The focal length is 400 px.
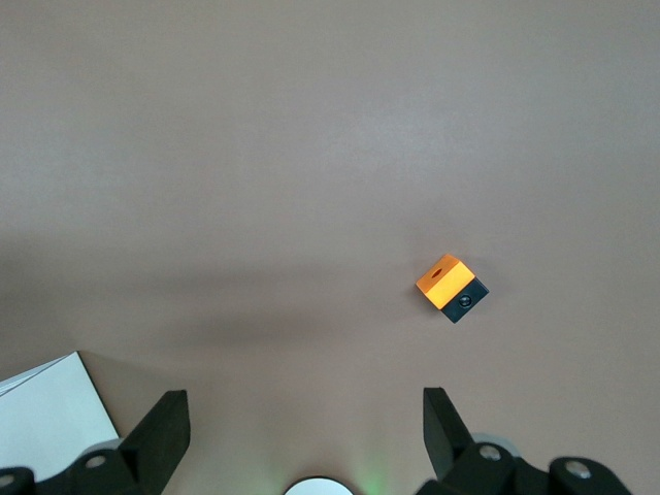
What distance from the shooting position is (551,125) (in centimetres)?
60.6

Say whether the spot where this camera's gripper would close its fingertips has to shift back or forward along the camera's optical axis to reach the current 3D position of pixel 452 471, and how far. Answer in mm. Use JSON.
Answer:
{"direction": "back", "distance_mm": 67}

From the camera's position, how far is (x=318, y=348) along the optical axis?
0.665 m

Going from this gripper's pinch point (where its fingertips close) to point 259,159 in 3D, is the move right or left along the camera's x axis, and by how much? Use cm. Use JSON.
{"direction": "left", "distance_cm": 10.3}

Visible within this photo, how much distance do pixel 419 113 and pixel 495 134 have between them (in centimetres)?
12.2

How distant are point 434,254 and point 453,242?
3.4 cm

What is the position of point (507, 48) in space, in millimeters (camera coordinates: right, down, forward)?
(261, -298, 590)

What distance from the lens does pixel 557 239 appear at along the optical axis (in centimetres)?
63.3

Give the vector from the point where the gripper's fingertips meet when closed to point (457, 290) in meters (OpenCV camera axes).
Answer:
(0.190, -0.001, 0.409)

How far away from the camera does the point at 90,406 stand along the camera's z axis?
2.132 feet

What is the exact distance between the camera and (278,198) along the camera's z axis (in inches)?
24.78

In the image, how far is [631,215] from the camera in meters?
0.625

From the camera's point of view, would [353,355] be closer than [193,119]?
No

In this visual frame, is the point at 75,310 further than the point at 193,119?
Yes

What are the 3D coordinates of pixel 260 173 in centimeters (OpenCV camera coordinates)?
(-11.3, -11.8, 62.4)

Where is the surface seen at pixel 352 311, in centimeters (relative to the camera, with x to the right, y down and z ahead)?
(3.2, 10.3, 65.5)

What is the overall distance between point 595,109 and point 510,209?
19.3cm

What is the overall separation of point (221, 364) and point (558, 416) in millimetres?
583

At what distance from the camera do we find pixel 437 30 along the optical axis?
1.925ft

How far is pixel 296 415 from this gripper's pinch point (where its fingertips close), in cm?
57.0

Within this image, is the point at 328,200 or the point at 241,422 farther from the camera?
the point at 241,422

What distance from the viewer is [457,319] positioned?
1.906 ft

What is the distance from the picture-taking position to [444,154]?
2.018 feet

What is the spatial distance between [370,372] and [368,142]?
14.82 inches

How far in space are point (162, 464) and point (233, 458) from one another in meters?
0.656
